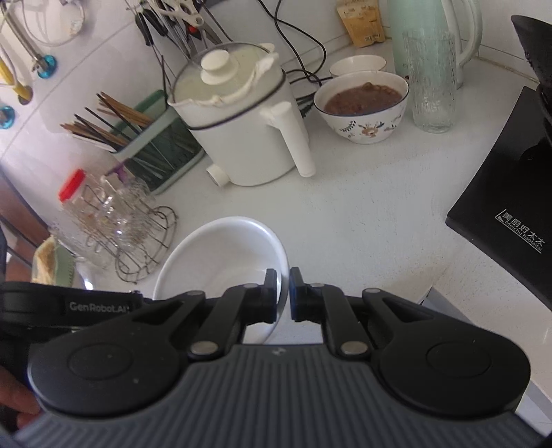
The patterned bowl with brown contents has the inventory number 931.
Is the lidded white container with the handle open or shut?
shut
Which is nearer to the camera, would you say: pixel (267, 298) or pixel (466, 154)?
Pixel (267, 298).
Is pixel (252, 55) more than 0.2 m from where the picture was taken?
Yes.
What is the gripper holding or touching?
The gripper appears to be holding the rim of a white bowl.
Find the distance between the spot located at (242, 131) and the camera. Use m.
0.325 m.
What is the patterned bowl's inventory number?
931
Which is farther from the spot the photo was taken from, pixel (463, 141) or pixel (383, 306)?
Pixel (463, 141).
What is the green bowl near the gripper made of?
The bowl near the gripper is white, not green, and its material isn't clear.
